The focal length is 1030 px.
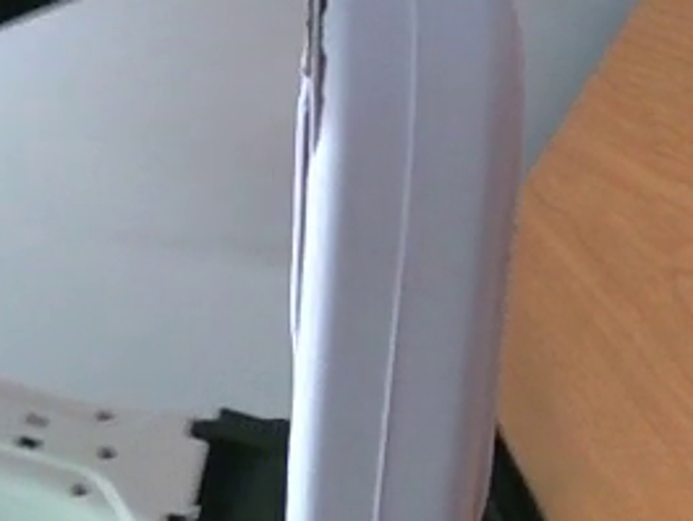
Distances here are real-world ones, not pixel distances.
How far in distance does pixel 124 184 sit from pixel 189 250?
6.3 centimetres

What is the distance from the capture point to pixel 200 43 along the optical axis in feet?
2.169

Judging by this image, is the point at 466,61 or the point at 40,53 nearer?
the point at 466,61

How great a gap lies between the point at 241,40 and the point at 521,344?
27.0 cm

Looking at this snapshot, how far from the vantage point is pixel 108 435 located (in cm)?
40.2

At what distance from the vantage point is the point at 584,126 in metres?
0.594

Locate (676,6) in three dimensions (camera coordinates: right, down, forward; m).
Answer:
(0.178, -0.136, 0.560)

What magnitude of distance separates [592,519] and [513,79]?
0.391 meters

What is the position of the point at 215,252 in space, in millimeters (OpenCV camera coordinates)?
(-90, -4, 716)

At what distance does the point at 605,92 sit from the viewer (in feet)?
1.933

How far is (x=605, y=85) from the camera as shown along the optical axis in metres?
0.594

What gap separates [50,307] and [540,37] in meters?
0.381

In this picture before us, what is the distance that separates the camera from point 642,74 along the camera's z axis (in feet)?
1.834

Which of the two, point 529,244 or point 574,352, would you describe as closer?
point 574,352

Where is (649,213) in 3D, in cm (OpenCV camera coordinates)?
(14.5, -2.2, 49.0)

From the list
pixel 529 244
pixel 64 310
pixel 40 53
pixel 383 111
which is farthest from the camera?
pixel 64 310

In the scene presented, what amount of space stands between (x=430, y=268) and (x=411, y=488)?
0.55 inches

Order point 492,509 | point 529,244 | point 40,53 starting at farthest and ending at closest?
point 40,53 → point 529,244 → point 492,509

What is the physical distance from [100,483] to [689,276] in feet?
0.850

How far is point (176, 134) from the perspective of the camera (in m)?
0.682

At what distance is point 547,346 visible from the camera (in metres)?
0.521

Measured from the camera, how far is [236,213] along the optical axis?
0.707 meters

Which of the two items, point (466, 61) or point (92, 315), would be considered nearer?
point (466, 61)
